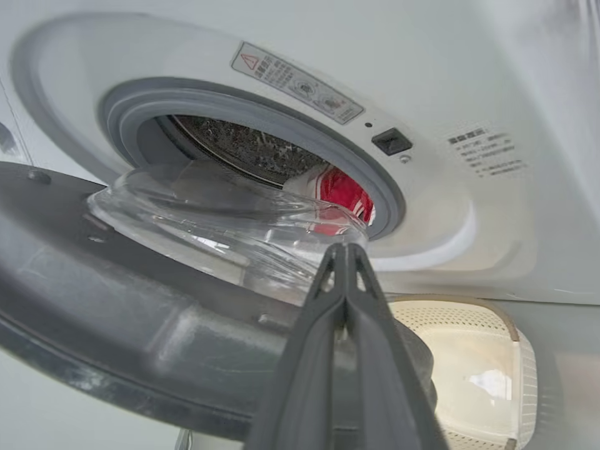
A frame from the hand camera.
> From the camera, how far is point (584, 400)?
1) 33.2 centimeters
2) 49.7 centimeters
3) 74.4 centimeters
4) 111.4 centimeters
1
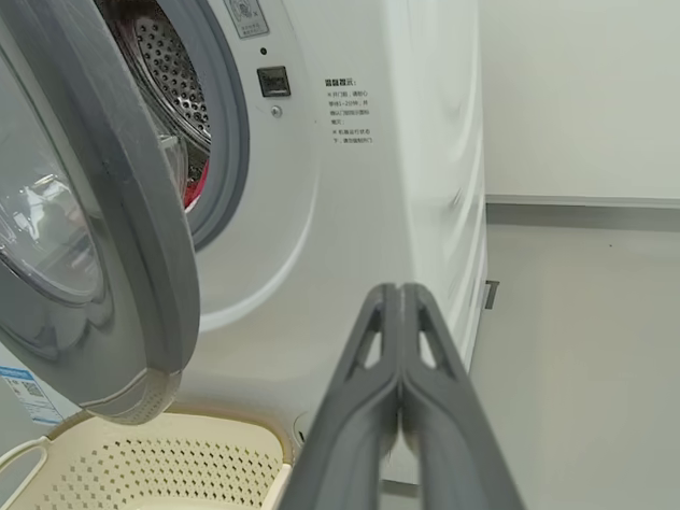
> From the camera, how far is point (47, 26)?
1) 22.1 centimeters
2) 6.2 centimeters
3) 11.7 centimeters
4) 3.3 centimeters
1
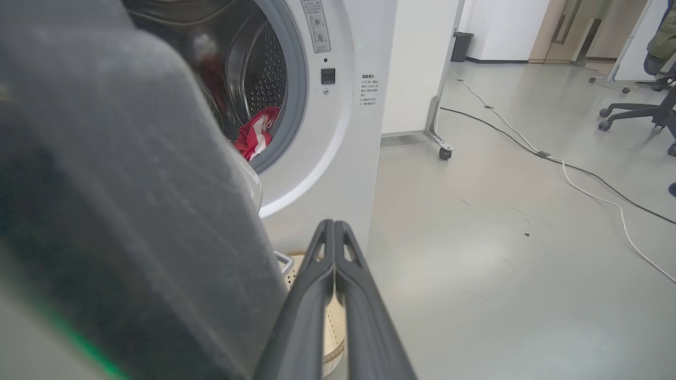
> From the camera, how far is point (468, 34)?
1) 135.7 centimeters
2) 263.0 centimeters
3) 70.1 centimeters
2
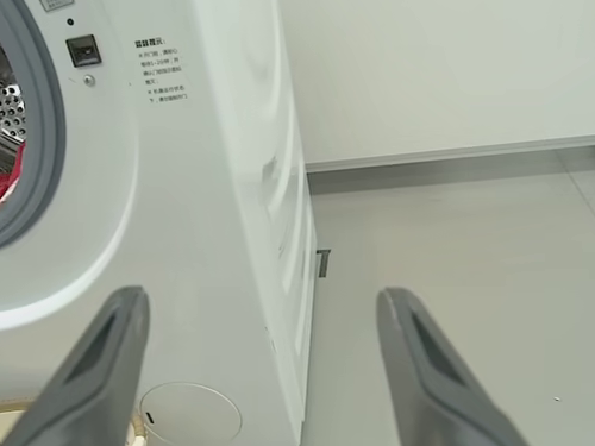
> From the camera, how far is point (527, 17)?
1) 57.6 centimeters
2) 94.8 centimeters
2
